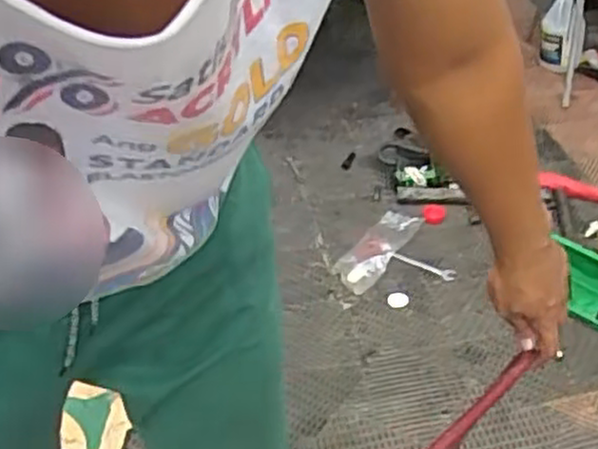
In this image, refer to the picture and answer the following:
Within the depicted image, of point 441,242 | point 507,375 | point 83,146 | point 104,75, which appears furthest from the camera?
point 441,242

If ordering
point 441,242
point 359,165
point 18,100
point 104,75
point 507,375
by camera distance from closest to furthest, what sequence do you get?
point 104,75 < point 18,100 < point 507,375 < point 441,242 < point 359,165

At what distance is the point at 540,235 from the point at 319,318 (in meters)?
1.054

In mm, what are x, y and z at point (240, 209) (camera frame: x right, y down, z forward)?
(-52, -13, 663)

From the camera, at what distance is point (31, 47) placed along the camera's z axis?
269 mm

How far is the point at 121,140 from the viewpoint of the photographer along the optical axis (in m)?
0.333

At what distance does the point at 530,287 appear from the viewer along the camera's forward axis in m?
0.680

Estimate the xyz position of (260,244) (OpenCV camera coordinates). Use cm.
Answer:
(-3.4, 1.8, 67.9)

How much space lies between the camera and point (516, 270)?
25.90 inches

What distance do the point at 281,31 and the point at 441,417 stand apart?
46.66 inches

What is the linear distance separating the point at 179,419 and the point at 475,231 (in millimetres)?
1314

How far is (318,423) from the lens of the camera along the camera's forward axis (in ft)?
4.663

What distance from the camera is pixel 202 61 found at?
0.949ft

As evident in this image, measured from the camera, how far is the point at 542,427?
4.475ft

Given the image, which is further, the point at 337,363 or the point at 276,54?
the point at 337,363

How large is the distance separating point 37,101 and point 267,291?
0.413 m

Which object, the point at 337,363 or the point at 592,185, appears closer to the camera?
the point at 337,363

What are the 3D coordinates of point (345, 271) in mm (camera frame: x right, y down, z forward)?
(114, 114, 1767)

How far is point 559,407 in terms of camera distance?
138.9cm

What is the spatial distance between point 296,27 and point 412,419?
116.3cm

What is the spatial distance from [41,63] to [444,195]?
5.774 feet

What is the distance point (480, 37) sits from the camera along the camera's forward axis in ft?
1.532

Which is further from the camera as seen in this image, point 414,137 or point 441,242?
point 414,137
